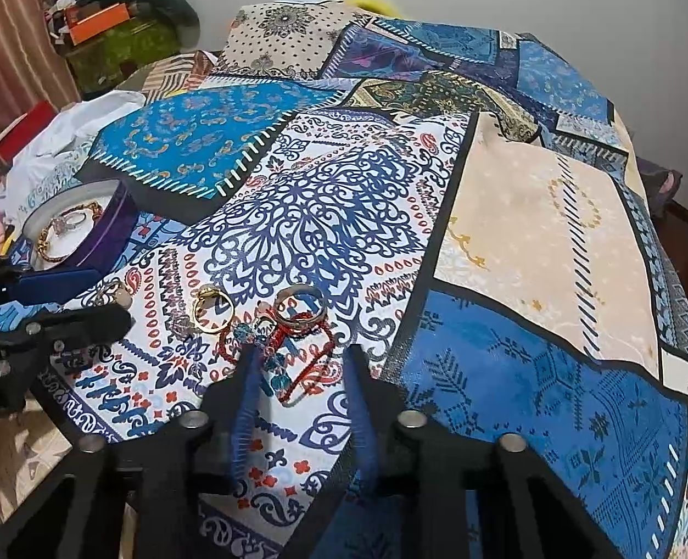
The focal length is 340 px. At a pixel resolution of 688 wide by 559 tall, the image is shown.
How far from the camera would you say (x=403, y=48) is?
50.4cm

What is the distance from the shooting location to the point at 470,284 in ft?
0.495

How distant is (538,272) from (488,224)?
4.1cm

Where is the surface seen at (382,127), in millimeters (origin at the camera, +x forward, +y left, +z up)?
(265, -35, 127)

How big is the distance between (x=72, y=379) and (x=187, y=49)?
6.325 feet

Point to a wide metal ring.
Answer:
(300, 307)

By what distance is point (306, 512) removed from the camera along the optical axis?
3.17 inches

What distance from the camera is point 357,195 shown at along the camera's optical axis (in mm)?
174

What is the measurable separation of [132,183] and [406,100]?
0.310 metres

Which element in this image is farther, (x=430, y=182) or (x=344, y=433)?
(x=430, y=182)

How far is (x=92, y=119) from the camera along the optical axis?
2.148 ft

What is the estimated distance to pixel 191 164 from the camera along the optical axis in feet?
0.872

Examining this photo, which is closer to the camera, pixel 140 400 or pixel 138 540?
pixel 138 540

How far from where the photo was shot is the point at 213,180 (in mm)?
253

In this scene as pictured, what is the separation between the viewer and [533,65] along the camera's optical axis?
48.2cm

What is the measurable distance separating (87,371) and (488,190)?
0.810 ft

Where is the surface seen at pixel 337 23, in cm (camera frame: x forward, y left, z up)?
(49.6, -0.7, 46.8)

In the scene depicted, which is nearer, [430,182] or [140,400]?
[140,400]
